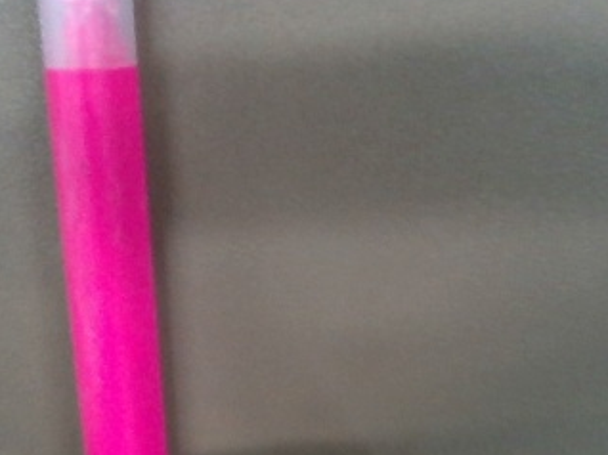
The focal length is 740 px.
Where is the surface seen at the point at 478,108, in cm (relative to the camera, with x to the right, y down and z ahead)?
(3.0, -2.1, 13.1)

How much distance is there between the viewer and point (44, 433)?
5.55 inches

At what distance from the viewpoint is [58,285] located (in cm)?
13.4

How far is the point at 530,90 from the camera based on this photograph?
0.131 metres

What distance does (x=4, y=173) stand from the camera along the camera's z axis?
12.8 centimetres

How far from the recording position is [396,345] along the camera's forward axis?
0.464 feet

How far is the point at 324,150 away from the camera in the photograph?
131mm

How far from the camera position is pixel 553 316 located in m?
0.142

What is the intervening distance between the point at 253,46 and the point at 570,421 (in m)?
0.095

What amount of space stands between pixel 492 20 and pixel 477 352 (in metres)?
0.061

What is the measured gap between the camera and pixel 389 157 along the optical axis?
0.132 meters

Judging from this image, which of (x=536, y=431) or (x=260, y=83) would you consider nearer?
(x=260, y=83)

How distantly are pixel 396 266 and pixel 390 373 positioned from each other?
22 mm

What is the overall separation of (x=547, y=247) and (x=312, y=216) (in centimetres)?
4.4

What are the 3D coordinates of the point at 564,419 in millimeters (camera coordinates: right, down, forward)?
(52, 38, 148)

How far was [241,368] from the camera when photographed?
5.53 inches

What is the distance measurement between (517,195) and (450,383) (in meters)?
0.038

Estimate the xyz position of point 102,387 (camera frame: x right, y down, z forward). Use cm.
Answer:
(-3.5, 2.8, 12.6)
